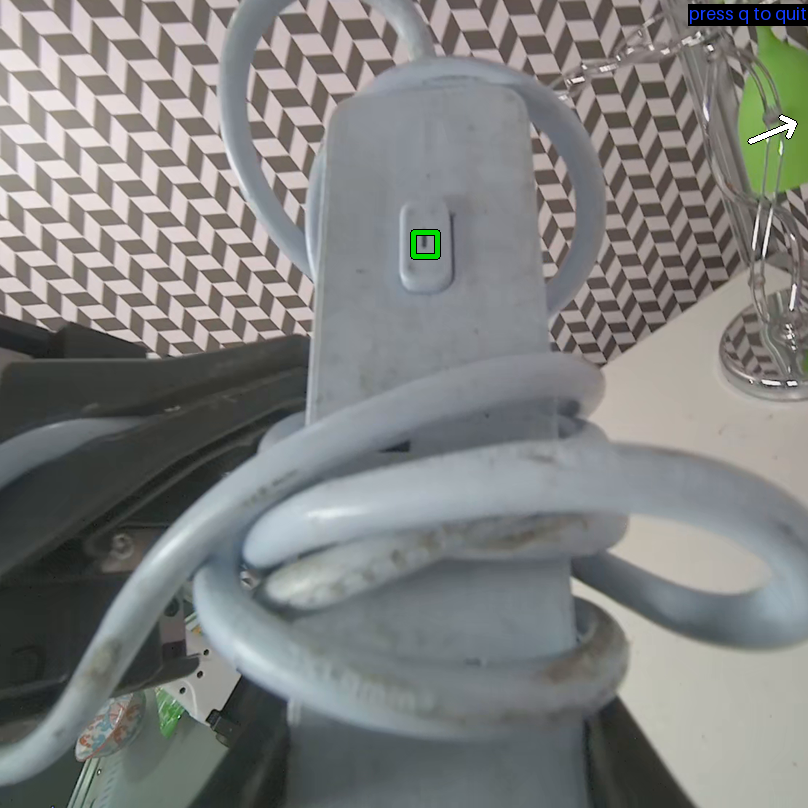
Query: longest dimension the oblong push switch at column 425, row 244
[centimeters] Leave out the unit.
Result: 1.7
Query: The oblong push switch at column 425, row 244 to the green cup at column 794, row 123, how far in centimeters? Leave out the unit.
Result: 51.8
